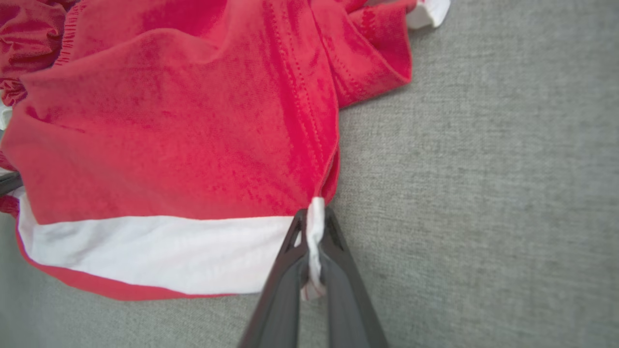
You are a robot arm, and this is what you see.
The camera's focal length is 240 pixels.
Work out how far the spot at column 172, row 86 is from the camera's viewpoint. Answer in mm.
About 100 mm.
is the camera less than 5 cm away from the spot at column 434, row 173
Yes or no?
No.
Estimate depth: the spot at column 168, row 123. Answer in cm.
About 10.6 cm.
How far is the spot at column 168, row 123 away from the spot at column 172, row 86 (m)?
About 0.016 m.
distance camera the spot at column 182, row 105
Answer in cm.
About 10.2 cm.
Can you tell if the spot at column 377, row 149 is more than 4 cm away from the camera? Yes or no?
Yes.
